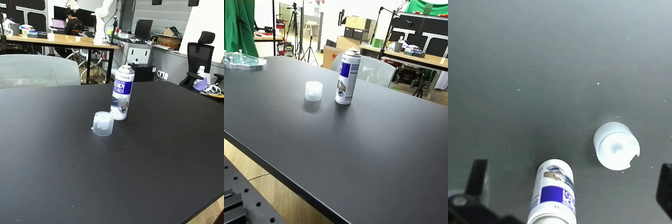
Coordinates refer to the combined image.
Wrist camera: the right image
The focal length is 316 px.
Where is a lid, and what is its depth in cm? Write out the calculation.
Position in the image: (616, 147)
Edges: (600, 127), (630, 166)
Size in pixels = √((630 − 600)² + (166 − 127)²) = 49 px
Actual size ≈ 7.2 cm
Depth = focal length × actual size / size in pixels = 316 × 7.2 / 49 = 46.4 cm
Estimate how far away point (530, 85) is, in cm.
49.0
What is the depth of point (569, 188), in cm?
44.2
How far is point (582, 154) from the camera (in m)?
0.51
